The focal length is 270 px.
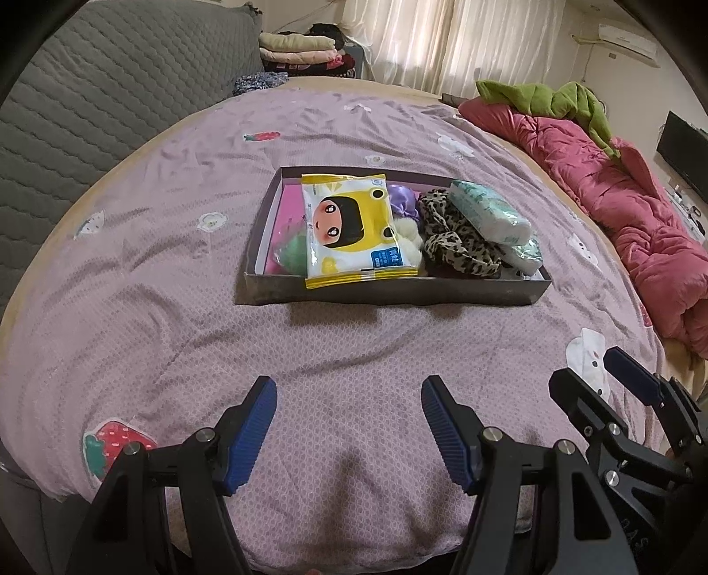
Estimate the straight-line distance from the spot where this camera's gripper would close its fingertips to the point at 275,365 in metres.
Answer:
0.081

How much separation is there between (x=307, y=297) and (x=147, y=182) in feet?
1.235

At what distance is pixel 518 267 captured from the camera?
0.225m

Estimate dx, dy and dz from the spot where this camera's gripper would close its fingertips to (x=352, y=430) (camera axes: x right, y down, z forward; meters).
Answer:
(0.001, 0.047, 0.041)

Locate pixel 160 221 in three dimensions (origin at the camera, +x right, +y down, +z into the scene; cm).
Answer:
(-23.9, -11.0, 26.7)

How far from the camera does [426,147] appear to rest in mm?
490

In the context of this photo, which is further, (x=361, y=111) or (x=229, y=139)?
(x=361, y=111)

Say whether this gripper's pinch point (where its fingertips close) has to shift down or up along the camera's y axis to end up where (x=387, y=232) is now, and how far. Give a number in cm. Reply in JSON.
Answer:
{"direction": "up", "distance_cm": 9.2}

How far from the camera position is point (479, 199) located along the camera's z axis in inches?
7.79

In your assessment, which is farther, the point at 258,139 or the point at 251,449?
the point at 258,139

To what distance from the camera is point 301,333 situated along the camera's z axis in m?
0.206

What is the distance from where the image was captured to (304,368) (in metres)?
0.192

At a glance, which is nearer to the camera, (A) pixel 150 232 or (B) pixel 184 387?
(B) pixel 184 387

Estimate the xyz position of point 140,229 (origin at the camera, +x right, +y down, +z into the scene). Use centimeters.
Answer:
(-26.2, -9.9, 25.2)

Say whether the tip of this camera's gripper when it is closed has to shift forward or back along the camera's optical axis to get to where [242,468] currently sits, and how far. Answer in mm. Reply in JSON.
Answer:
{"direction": "back", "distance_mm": 60}

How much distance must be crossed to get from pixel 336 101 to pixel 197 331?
819mm

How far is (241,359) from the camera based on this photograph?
0.612 feet

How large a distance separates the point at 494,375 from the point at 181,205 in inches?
16.10

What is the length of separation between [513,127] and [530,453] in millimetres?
1131

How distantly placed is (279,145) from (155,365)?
43.3cm

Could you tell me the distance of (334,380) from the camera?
191 millimetres

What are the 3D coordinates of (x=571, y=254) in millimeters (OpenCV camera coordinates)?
(379, -95, 345)

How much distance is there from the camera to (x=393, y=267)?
0.620 ft

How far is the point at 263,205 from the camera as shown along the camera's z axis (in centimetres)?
27.0

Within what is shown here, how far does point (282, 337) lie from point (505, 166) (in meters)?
0.663

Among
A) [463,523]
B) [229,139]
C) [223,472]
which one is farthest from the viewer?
[229,139]

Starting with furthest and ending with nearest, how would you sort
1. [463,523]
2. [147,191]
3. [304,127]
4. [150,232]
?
[304,127] > [147,191] > [150,232] > [463,523]
